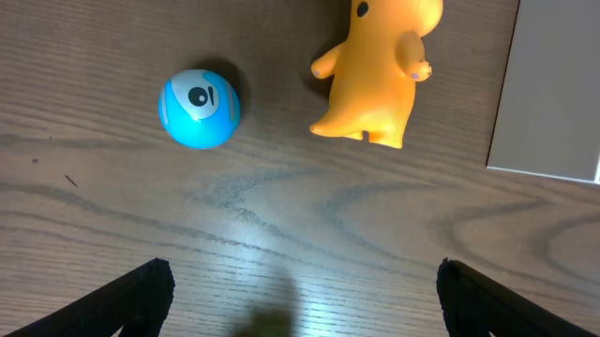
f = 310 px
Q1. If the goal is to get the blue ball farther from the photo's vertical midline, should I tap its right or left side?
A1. right

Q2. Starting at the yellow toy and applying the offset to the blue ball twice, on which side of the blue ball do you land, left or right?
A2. left

